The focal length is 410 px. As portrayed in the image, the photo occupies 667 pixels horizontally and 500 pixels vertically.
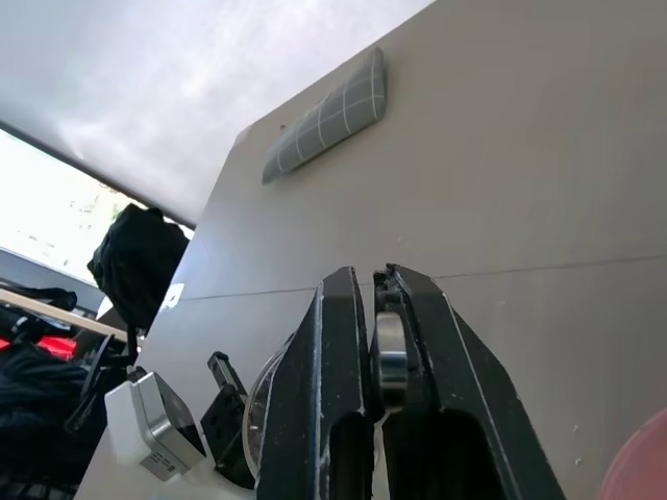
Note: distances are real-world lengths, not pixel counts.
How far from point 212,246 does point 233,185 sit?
12.7cm

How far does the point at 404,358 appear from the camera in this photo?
2.40 inches

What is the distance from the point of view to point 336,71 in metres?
0.642

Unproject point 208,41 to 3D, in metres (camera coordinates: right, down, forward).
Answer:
(-0.269, -0.469, 0.915)

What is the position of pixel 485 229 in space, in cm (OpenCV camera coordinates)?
(11.4, -1.5, 30.0)

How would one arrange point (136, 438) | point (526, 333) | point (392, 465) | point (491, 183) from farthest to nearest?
1. point (491, 183)
2. point (526, 333)
3. point (136, 438)
4. point (392, 465)

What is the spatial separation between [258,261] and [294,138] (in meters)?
0.176

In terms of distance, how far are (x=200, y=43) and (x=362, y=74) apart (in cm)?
58.9

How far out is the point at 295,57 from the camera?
0.886 m

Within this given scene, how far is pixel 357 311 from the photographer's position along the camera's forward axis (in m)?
0.072

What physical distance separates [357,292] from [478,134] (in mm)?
316

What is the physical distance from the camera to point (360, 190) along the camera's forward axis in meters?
0.446

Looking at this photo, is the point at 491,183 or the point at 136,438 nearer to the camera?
the point at 136,438

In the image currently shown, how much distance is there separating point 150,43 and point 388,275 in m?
1.079

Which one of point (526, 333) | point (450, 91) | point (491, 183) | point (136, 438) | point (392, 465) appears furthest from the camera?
point (450, 91)

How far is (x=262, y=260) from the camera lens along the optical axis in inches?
21.53

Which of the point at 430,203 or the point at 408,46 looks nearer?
the point at 430,203

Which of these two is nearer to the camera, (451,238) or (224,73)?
(451,238)

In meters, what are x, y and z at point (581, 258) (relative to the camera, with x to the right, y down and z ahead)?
(0.148, 0.005, 0.240)

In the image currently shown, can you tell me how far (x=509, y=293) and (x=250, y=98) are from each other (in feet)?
3.064

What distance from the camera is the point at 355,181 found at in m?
0.459

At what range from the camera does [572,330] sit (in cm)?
22.6

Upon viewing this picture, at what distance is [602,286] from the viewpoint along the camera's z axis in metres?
0.224
